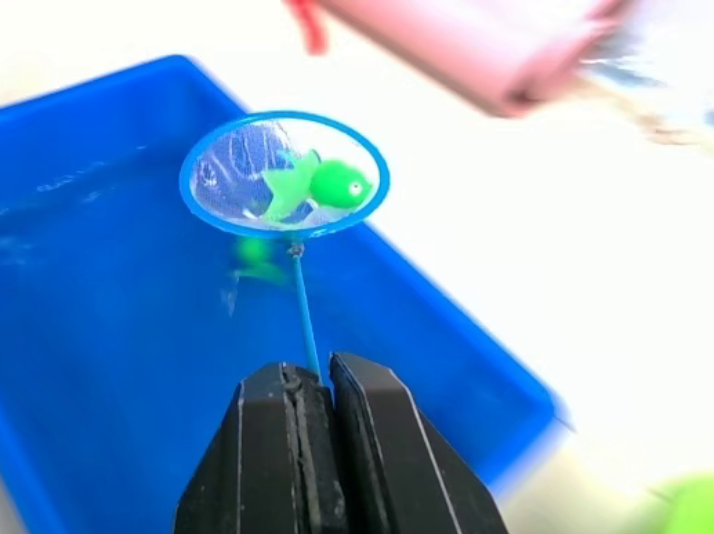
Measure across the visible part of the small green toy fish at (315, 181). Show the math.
Physical size ~ 3.5 cm
Edges: (269, 189), (362, 174)
Size in the image = sqrt((362 - 269)**2 + (189 - 174)**2) = 94 px
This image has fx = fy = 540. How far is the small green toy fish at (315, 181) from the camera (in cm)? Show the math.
Depth = focal length * physical size / size in the image = 540 * 3.5 / 94 = 20.1 cm
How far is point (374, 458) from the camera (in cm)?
6.4
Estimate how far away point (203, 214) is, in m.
0.190
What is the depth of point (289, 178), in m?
0.202
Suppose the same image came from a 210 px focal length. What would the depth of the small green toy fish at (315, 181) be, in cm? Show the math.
Depth = focal length * physical size / size in the image = 210 * 3.5 / 94 = 7.8 cm
